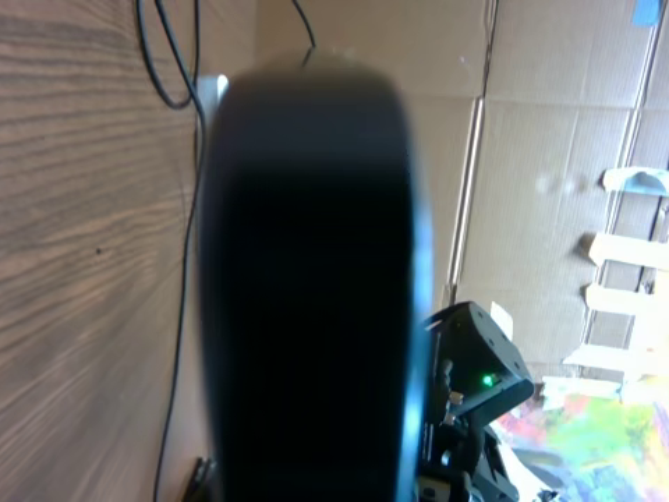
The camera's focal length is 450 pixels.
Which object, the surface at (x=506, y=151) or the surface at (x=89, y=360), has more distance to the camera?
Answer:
The surface at (x=506, y=151).
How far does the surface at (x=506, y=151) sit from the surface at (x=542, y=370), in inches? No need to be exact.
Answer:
20 inches.
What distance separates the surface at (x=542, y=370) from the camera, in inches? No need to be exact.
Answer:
42 inches.
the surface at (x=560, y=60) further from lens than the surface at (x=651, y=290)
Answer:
No.
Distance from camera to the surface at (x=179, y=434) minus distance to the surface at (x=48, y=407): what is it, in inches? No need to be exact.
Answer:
10 inches.
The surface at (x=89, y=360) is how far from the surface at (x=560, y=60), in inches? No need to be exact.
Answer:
38 inches.
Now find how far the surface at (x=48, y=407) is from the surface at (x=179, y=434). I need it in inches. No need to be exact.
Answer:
11 inches.
